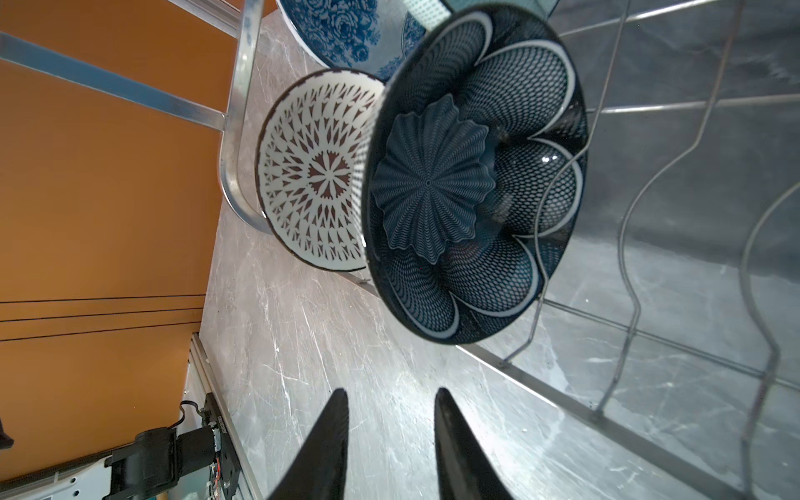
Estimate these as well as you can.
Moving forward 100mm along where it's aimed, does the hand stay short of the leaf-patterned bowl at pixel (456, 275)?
No

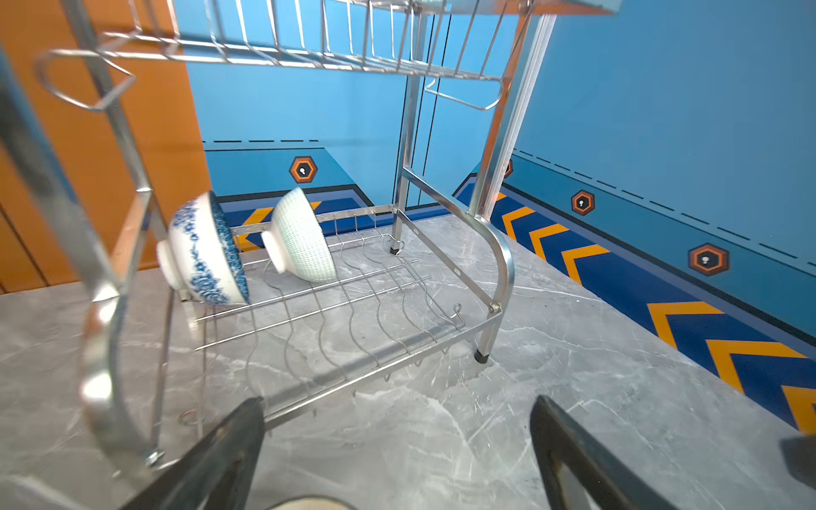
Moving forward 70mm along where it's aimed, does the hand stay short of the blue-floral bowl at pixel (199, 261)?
Yes

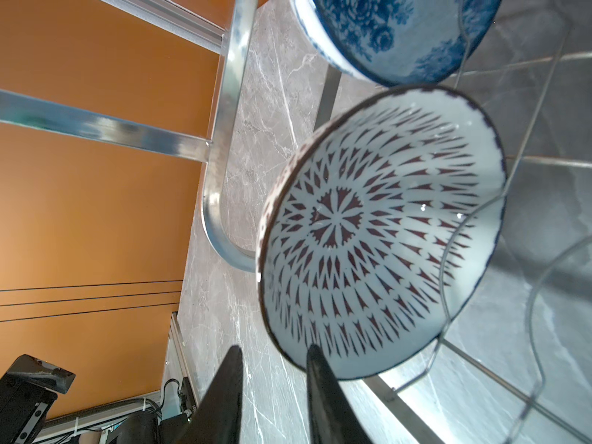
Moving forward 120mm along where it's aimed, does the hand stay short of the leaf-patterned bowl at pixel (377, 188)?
No

